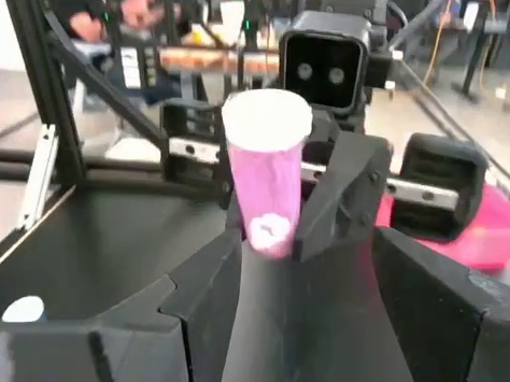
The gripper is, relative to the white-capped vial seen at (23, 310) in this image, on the right.
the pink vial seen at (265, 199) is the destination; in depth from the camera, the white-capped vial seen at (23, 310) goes closer
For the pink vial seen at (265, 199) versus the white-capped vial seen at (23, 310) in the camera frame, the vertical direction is up.
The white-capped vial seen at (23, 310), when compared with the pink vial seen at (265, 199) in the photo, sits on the left.
